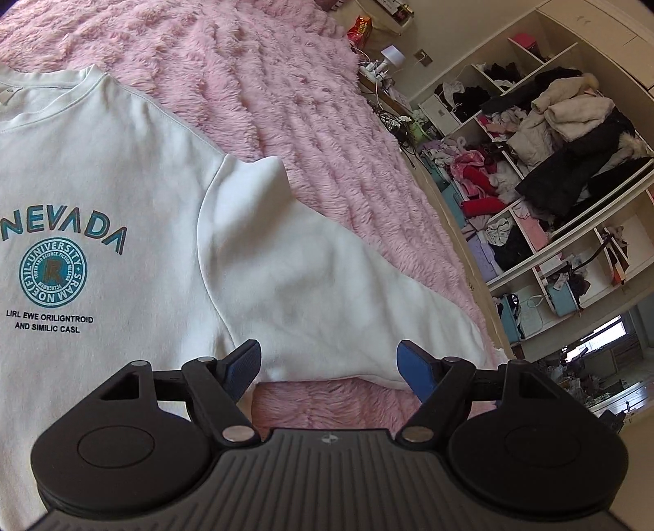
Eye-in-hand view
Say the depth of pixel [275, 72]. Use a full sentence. In camera coordinates, pixel [275, 72] has a depth of 20.3 in.
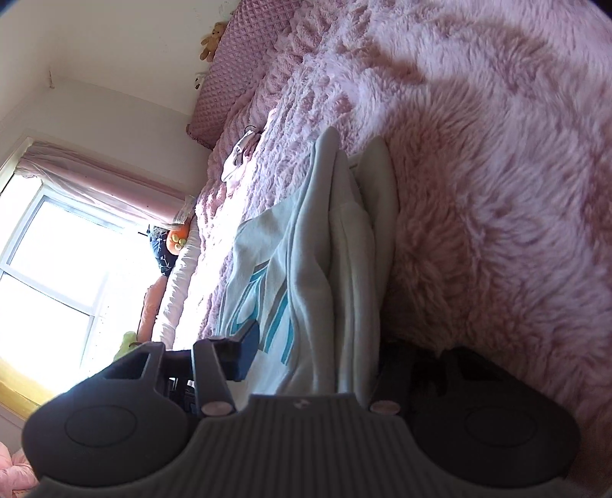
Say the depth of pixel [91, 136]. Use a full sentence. In camera coordinates, pixel [91, 136] has a depth of 62.2 in.
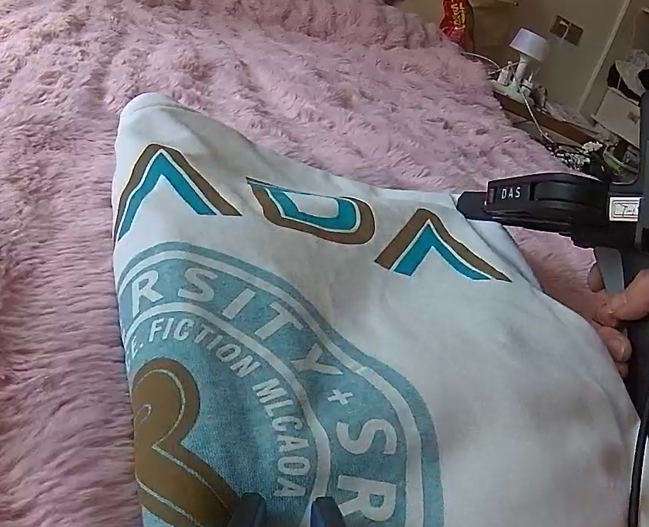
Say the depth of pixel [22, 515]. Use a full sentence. In camera coordinates, pixel [22, 515] has a depth of 5.6 in.
